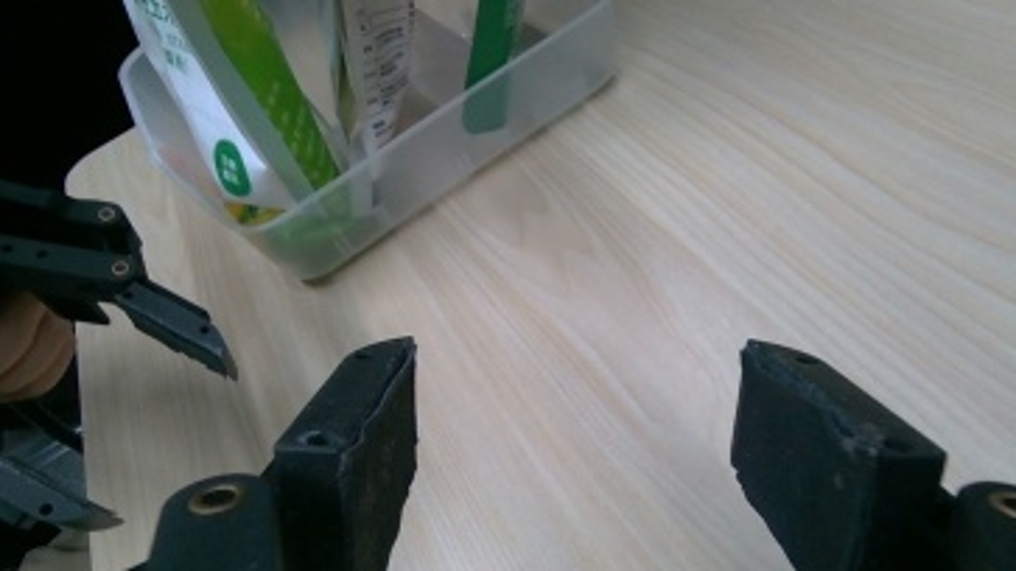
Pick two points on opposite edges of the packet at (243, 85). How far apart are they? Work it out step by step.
True size ≈ 5.2 cm
Opposite edges: (185, 117), (286, 62)
Size in pixels = √((286 - 185)² + (117 - 62)²) = 115 px
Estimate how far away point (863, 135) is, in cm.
26.9
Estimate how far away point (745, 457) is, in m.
0.10
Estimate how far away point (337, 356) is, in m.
0.29
